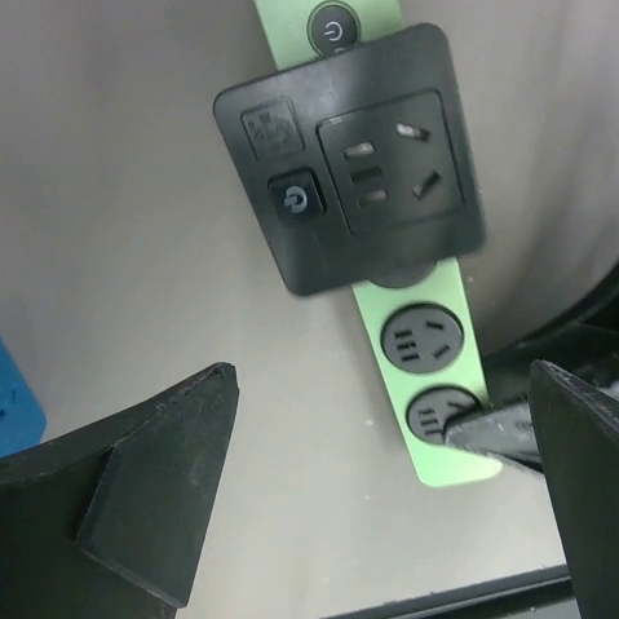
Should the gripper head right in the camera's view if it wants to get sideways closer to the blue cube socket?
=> no
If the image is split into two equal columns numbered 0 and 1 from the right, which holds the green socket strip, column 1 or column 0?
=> column 0
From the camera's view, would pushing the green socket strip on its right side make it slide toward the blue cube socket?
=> yes
